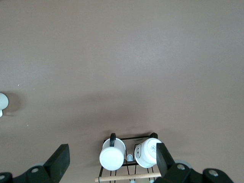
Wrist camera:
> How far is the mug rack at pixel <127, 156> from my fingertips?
around 40.6 centimeters
